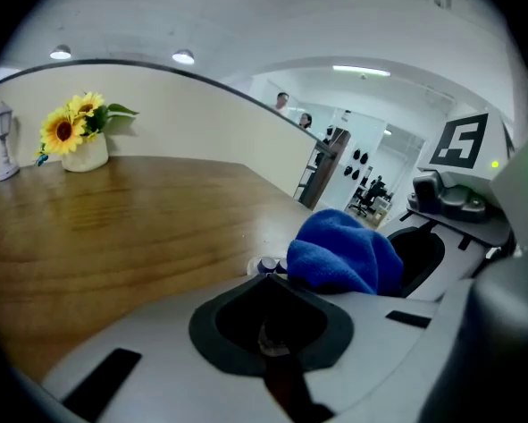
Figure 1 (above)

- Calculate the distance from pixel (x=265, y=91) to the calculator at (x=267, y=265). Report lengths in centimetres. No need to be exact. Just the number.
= 377
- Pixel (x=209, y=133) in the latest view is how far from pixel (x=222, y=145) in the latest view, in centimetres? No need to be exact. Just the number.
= 7
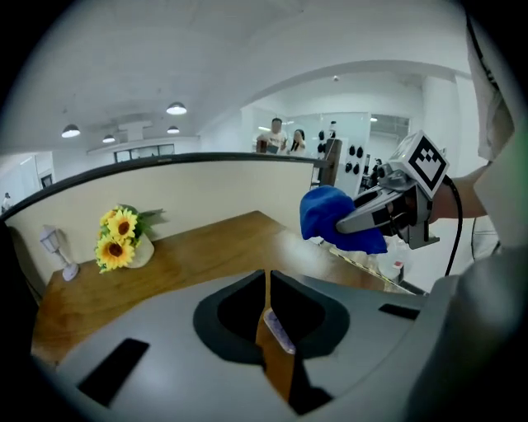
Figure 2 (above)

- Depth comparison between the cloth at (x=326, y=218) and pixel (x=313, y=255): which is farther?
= pixel (x=313, y=255)
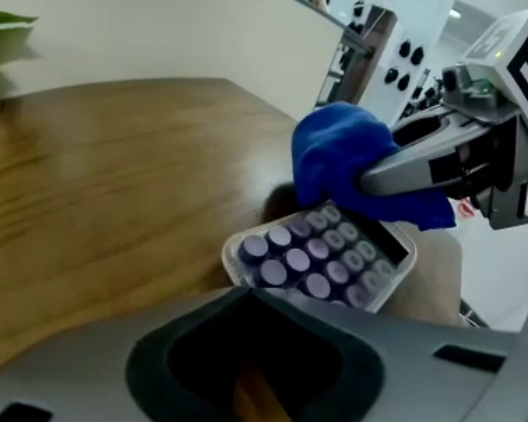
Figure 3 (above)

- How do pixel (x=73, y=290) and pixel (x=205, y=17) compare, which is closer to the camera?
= pixel (x=73, y=290)
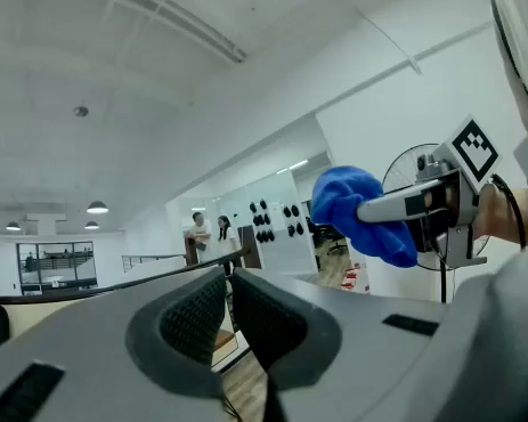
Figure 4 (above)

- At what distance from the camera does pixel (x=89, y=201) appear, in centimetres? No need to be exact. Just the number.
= 373
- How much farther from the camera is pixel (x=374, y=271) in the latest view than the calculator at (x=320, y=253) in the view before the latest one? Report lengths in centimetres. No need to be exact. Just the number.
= 138
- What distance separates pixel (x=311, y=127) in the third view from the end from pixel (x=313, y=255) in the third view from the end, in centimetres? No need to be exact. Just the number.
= 382
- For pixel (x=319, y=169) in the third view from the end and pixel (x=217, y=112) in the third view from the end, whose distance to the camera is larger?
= pixel (x=217, y=112) in the third view from the end
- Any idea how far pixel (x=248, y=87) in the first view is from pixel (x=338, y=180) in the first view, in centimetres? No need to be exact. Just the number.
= 300
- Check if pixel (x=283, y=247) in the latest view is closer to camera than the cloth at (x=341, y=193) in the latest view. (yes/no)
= no
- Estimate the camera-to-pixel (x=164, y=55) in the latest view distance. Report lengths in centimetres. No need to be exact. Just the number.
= 143
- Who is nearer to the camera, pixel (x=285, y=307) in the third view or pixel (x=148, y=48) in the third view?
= pixel (x=285, y=307) in the third view
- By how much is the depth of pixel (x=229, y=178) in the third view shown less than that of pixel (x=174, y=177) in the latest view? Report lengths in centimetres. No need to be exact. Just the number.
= 251
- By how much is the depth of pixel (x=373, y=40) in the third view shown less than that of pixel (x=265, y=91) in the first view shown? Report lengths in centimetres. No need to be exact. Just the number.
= 155
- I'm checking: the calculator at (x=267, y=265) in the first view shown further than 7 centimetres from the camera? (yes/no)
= yes
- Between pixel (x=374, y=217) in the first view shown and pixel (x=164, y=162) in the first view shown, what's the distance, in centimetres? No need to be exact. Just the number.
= 463
